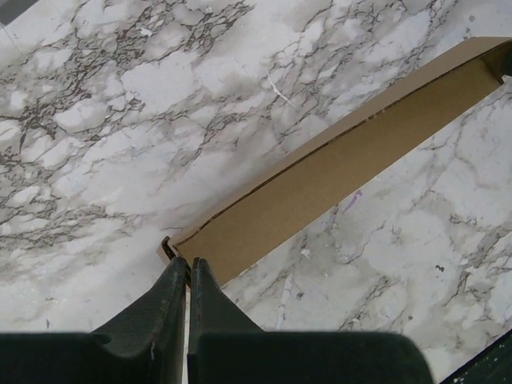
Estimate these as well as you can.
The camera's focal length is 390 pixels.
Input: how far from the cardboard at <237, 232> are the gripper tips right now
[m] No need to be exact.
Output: 0.04
